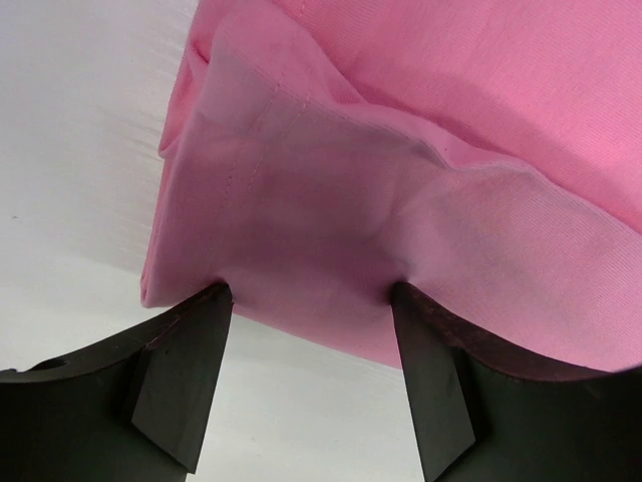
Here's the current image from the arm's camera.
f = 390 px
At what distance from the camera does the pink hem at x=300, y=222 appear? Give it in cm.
12.6 cm

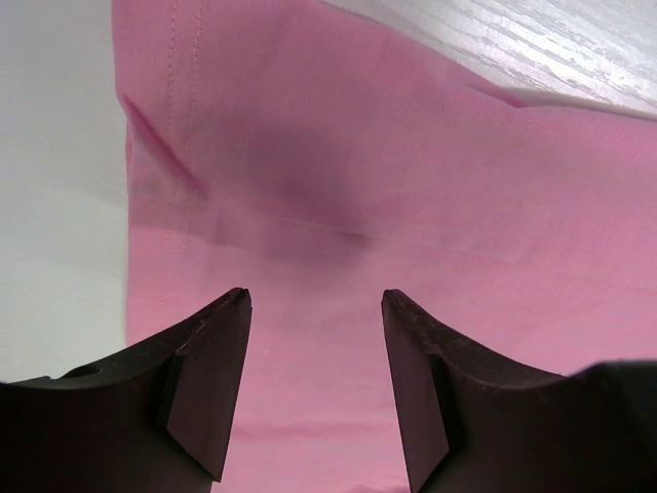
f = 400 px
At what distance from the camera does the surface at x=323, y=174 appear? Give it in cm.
14.8 cm

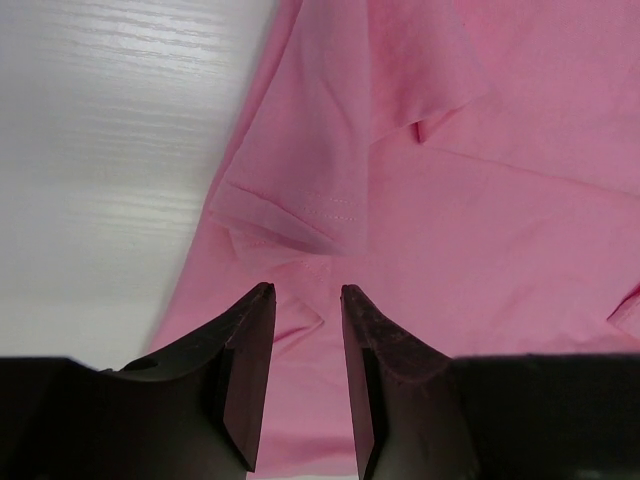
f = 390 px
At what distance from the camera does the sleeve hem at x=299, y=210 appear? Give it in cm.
15.5 cm

